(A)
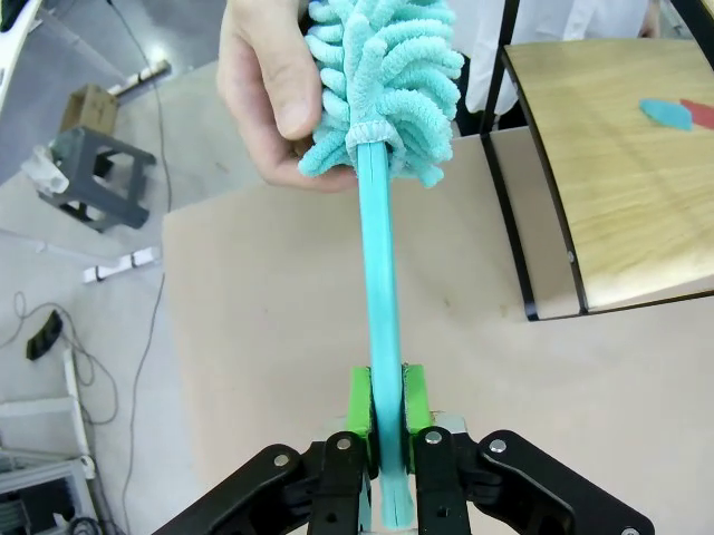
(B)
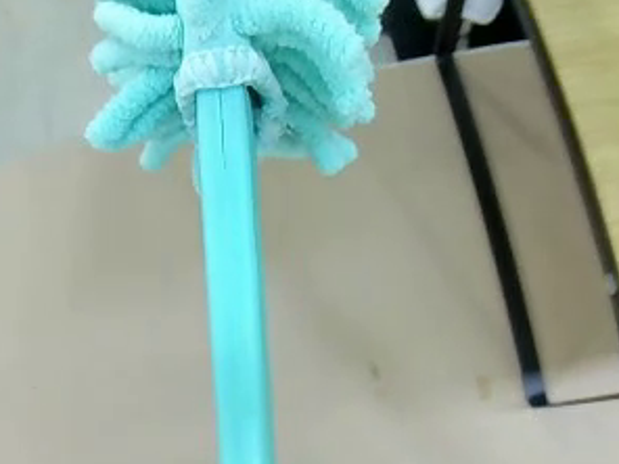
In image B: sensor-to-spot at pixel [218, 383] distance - 5.0 inches.
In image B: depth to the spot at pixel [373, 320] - 15.9 inches.
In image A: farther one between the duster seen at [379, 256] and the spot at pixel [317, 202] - The spot at pixel [317, 202].
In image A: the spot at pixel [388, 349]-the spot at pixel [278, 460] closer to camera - The spot at pixel [278, 460].
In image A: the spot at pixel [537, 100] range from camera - 9.8 inches.
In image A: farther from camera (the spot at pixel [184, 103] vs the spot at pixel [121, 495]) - The spot at pixel [184, 103].
